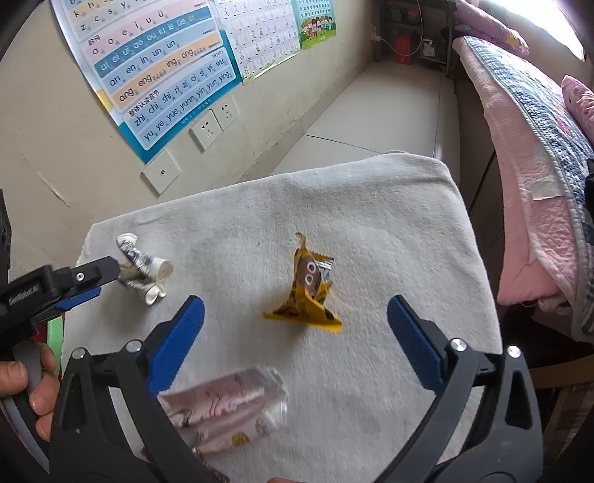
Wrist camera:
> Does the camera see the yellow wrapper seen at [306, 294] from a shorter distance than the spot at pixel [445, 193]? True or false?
True
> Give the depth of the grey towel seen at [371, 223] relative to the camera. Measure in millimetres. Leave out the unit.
195
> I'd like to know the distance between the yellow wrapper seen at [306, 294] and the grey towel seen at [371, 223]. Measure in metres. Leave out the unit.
0.096
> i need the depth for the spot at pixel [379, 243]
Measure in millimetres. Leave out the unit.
184
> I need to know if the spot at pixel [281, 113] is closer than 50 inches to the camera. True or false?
True
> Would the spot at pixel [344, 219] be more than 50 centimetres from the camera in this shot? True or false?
False
